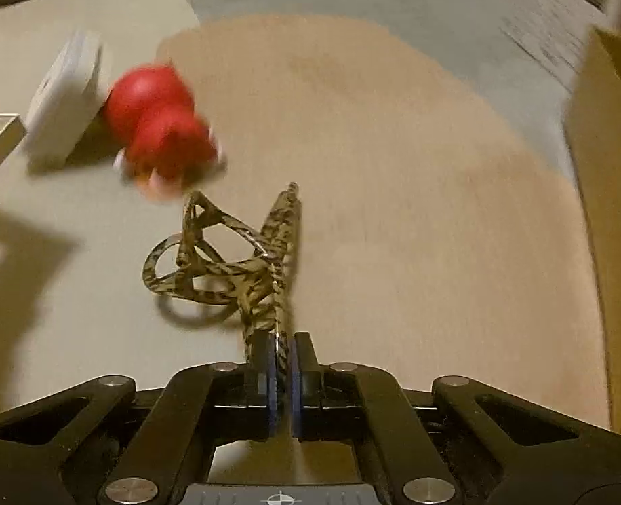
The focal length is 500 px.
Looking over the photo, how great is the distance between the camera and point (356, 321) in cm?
18.7

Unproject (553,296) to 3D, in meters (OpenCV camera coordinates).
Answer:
(0.100, 0.019, 0.193)

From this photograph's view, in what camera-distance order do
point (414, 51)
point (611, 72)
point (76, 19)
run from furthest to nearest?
point (76, 19)
point (414, 51)
point (611, 72)

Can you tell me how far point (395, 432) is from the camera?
74 mm

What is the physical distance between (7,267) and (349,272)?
151 millimetres

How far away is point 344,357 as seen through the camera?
0.580 feet

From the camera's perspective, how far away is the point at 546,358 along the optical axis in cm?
17.4

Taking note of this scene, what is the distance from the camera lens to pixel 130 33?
1.153 feet

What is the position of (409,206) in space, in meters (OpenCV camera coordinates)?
(0.045, -0.020, 0.226)

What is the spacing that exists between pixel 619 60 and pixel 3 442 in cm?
30.7

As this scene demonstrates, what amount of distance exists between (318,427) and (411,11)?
37.0 cm

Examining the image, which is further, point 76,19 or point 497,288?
point 76,19

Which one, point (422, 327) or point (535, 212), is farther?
point (535, 212)

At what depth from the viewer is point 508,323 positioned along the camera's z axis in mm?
185

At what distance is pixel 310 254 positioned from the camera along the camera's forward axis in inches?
8.19

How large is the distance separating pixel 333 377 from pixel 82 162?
20.4cm

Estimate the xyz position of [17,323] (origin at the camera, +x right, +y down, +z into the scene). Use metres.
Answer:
(-0.118, 0.031, 0.181)

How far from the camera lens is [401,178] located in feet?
0.782

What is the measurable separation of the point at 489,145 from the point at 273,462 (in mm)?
195

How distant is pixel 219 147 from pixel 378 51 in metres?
0.143

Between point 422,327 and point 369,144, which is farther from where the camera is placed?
point 369,144

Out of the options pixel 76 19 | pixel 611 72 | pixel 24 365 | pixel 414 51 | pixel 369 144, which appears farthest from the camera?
pixel 76 19

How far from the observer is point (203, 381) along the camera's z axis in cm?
9.3
